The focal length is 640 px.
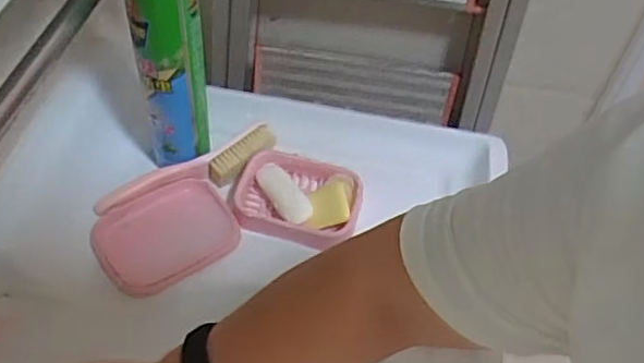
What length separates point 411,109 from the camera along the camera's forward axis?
42.36 inches

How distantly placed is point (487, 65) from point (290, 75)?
12.24 inches

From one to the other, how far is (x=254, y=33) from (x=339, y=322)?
77.3 cm

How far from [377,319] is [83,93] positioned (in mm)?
437

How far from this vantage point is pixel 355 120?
722mm

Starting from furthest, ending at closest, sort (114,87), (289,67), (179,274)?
1. (289,67)
2. (114,87)
3. (179,274)

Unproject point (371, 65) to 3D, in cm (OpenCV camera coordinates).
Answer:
(7.9, -18.6, 105.2)

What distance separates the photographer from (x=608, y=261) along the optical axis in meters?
0.245

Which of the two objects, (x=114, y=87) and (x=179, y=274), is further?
(x=114, y=87)

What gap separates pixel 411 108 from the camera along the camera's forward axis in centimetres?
107.5

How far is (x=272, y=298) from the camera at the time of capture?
437mm

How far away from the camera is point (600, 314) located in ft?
0.819

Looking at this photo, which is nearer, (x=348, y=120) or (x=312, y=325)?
(x=312, y=325)

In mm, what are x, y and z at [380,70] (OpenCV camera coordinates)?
(95, -179, 1053)

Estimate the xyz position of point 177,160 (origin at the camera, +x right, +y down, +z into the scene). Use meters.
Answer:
(-0.150, -0.021, 0.667)

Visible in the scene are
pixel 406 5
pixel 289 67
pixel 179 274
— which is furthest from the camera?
pixel 289 67

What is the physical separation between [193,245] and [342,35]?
21.66 inches

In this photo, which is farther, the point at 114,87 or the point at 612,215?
the point at 114,87

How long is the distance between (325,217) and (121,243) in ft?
0.651

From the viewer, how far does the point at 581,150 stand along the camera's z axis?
26.9cm

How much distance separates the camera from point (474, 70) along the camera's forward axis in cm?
99.2

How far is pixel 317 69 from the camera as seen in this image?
105.4cm

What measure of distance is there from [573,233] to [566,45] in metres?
0.797
